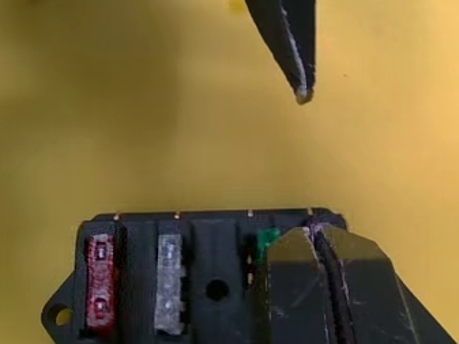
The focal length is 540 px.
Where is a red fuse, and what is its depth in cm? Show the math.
Position in the image: (101, 244)
Endpoints: (100, 335), (102, 234)
Span in pixels = sqrt((102 - 100)^2 + (335 - 234)^2) = 101 px
Real span ≈ 2.3 cm
Distance = focal length * real span / span in pixels = 540 * 2.3 / 101 = 12.3 cm
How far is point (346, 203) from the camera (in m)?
0.147
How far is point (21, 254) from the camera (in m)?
0.136
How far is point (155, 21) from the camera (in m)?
0.161
